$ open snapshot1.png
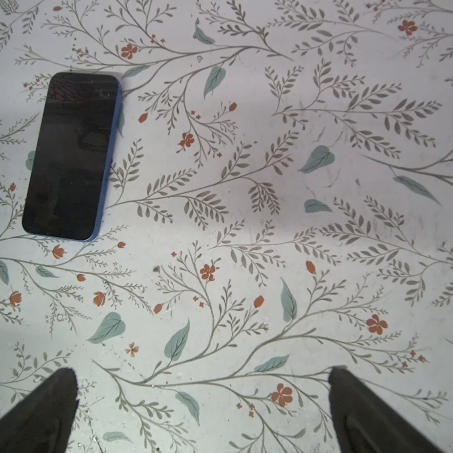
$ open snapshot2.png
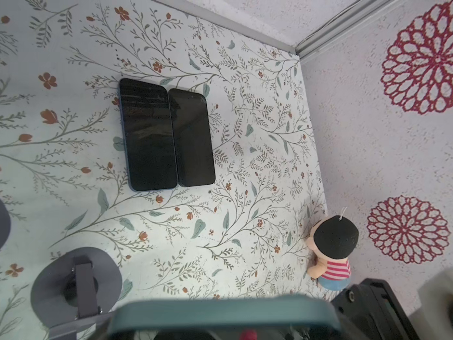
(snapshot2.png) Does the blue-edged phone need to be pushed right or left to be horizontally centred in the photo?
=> right
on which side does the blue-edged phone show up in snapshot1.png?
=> left
